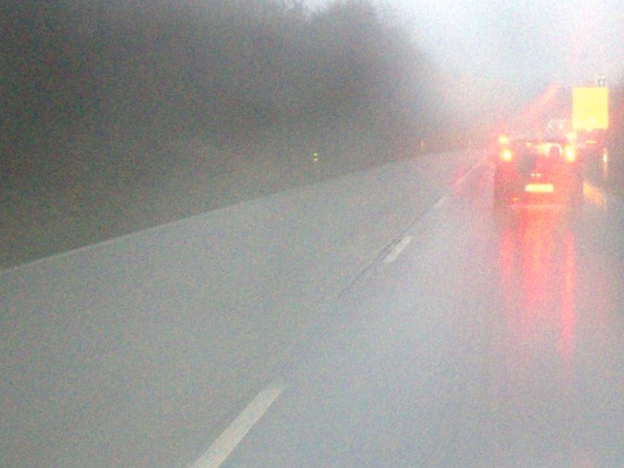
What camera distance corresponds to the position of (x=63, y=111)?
1414 inches

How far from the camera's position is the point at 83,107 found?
1482 inches

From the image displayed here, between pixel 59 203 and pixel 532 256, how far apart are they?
874 centimetres

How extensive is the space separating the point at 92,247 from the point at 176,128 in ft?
90.8

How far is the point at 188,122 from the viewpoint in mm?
46355

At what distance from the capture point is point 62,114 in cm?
3567

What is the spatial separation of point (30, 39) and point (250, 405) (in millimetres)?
26763

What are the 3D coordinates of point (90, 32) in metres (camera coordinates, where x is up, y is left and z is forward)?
(4.17, 4.74, 31.67)

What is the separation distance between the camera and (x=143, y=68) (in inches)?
1589

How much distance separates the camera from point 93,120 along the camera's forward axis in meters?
36.9

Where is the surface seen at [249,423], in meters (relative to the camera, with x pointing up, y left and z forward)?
(-0.94, 0.31, 7.67)

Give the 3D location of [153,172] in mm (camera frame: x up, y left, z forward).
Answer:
(1495, 3903, 36716)

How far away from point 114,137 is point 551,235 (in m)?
16.0

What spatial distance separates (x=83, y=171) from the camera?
31224mm

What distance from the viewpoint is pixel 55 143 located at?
1247 inches

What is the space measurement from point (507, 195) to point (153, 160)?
601 inches

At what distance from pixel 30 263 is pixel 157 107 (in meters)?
29.1

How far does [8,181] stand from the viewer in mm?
26944
